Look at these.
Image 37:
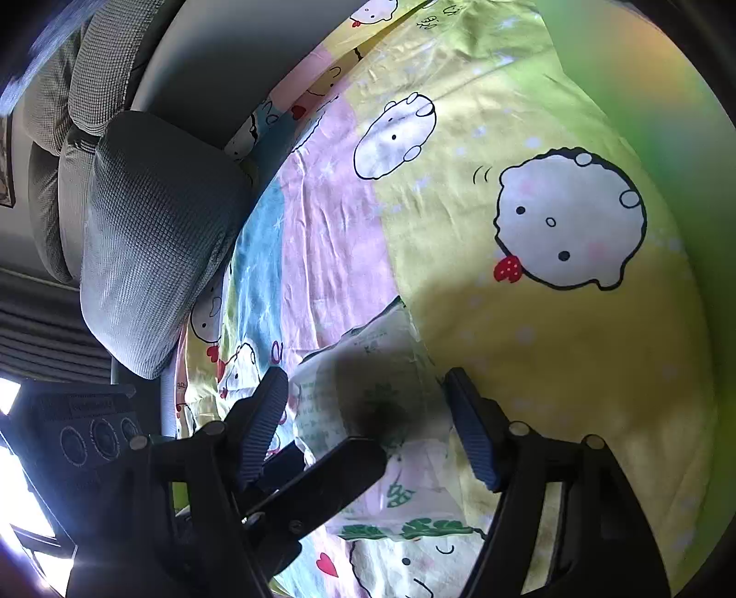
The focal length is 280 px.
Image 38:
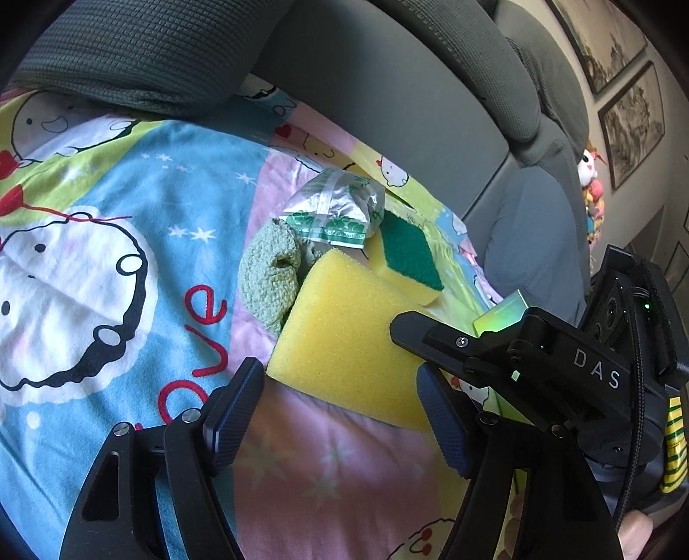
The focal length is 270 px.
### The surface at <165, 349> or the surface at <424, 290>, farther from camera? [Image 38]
surface at <424, 290>

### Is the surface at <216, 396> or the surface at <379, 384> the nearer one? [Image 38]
surface at <216, 396>

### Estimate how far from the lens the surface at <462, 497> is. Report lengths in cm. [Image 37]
9.7

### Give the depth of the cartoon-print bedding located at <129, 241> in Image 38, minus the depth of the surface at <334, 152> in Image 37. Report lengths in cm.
-13.2

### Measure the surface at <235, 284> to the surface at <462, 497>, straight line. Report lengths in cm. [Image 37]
34.0

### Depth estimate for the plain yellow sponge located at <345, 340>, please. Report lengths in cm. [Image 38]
11.5

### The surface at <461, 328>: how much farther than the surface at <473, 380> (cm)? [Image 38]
18.1

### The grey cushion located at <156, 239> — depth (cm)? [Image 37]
30.5

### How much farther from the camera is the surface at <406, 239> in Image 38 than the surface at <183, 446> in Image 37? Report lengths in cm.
17.7

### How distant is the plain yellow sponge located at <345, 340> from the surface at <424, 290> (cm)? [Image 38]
12.9

